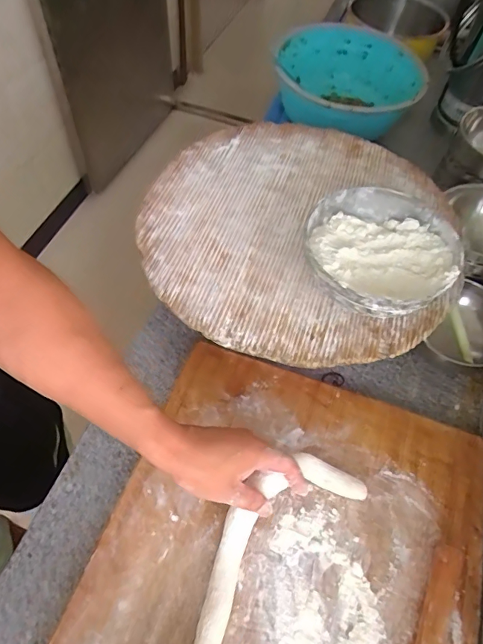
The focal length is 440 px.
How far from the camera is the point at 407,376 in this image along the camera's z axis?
618 mm

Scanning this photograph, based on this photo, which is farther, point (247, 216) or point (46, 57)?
point (46, 57)

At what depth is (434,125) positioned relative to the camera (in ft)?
3.00

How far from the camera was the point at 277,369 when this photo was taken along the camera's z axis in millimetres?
583

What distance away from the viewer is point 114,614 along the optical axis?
0.44 meters

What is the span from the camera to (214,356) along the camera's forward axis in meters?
0.59

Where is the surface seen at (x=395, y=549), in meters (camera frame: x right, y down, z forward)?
(0.167, 0.245, 0.477)

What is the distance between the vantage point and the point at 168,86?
2.19m

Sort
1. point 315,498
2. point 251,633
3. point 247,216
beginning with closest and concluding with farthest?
point 251,633 → point 315,498 → point 247,216

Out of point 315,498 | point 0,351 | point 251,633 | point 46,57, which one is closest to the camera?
point 0,351

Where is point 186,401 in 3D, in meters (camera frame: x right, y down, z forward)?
(-0.069, 0.100, 0.556)

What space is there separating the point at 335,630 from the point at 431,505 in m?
0.17

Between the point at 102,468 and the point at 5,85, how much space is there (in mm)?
1276

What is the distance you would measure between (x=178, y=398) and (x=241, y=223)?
248mm

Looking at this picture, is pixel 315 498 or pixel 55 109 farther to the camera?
pixel 55 109

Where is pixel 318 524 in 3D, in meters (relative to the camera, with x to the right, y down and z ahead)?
(0.085, 0.223, 0.488)

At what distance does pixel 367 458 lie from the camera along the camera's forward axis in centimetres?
53.0

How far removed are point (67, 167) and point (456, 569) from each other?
1704 mm

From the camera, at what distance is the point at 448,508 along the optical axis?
0.51 m

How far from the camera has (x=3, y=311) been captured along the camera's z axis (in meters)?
0.38

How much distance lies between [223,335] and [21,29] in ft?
4.33

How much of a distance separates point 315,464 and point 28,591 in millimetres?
332

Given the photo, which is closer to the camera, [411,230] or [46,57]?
[411,230]
